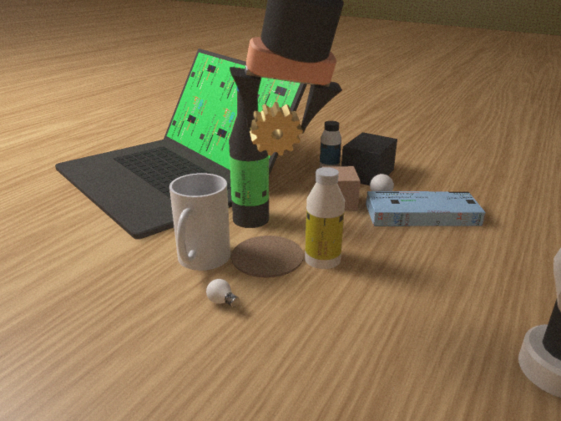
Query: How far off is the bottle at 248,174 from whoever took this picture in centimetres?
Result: approximately 73.2 centimeters
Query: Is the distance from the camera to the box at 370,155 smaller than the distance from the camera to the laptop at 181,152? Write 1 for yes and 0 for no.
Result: 1
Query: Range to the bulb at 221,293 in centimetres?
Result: approximately 59.2 centimeters
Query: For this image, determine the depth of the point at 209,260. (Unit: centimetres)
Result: approximately 66.9 centimeters
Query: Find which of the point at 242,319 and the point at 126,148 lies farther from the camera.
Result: the point at 126,148
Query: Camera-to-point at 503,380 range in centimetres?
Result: approximately 49.3 centimeters
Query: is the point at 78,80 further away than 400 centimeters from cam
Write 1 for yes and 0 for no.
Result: 0
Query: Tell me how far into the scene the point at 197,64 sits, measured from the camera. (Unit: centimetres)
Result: approximately 106.9 centimeters
